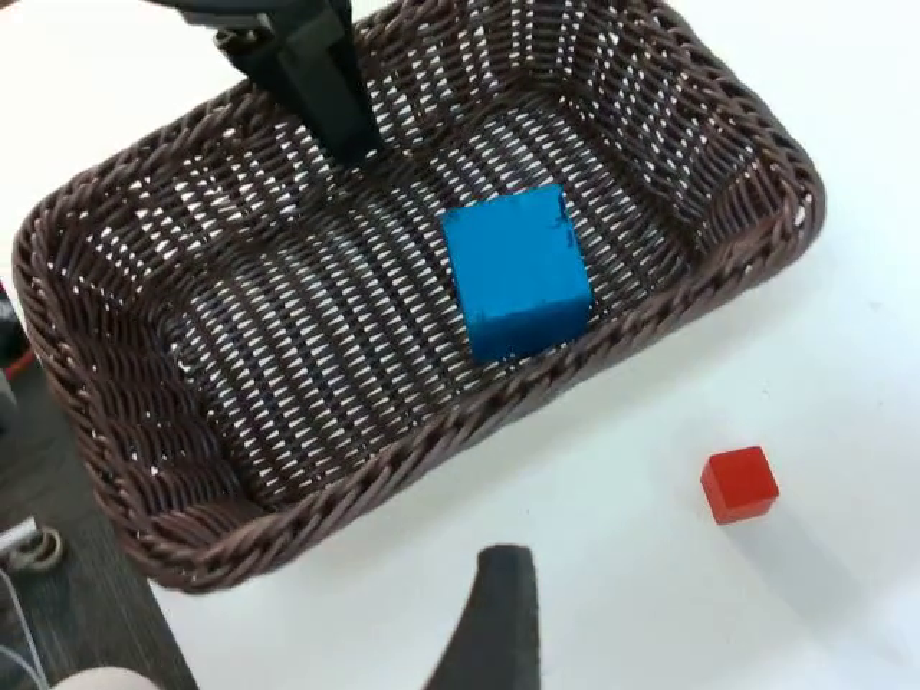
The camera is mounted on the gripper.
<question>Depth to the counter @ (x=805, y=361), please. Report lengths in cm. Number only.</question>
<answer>51.1</answer>
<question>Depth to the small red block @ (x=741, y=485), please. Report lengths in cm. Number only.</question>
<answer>44.7</answer>
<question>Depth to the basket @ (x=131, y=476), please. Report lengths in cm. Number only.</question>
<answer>36.1</answer>
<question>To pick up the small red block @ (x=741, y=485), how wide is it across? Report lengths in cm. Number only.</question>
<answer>3.7</answer>
